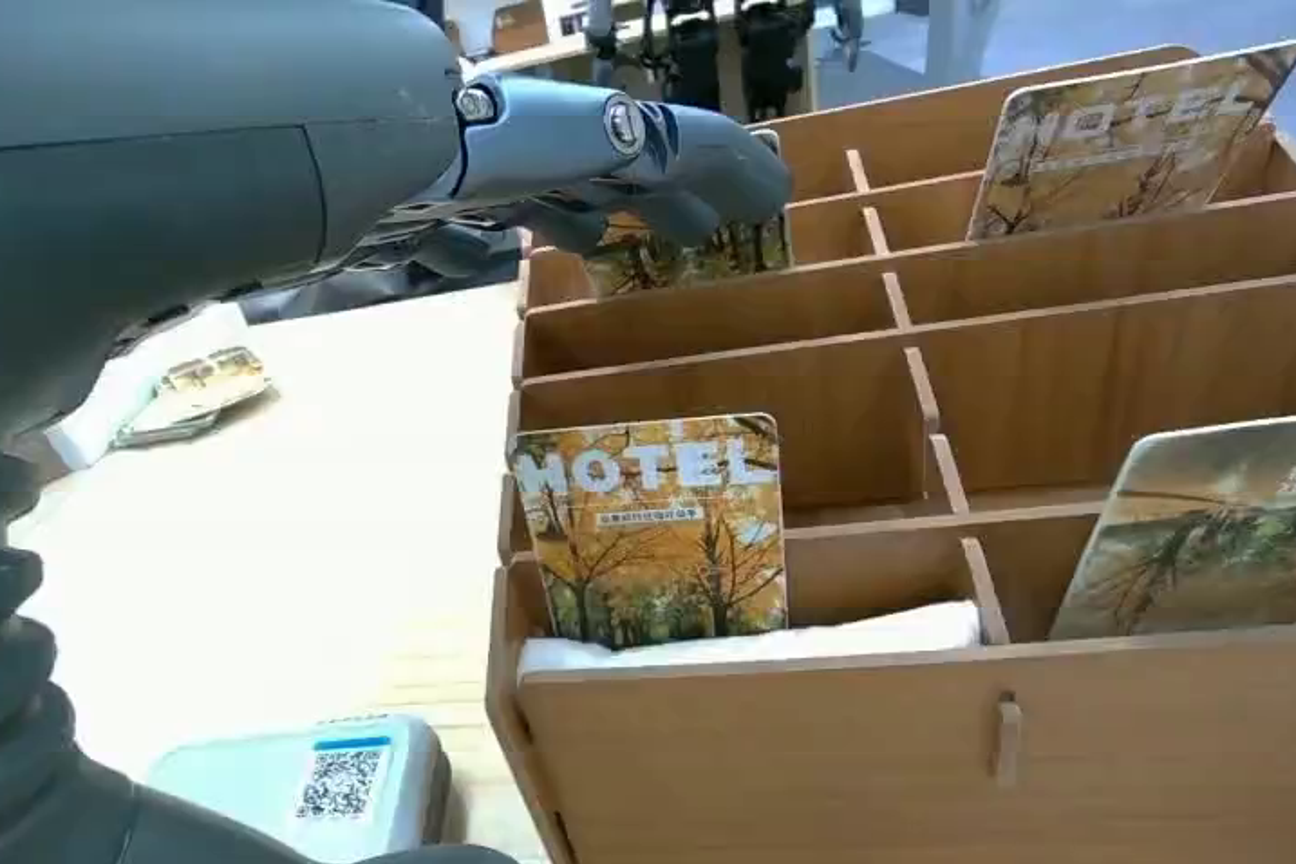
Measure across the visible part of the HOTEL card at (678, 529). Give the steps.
Physical span ≈ 5.4 cm
Endpoints: (532, 543), (782, 520)
Span in the image = sqrt((782 - 532)^2 + (543 - 520)^2) = 251 px
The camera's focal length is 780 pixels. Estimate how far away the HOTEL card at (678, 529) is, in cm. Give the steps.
Depth = focal length * physical span / span in the image = 780 * 5.4 / 251 = 16.8 cm
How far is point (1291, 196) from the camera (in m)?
0.18
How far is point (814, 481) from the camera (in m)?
0.21
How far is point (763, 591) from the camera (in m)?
0.17
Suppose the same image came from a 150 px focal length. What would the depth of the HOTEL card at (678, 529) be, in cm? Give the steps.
Depth = focal length * physical span / span in the image = 150 * 5.4 / 251 = 3.2 cm
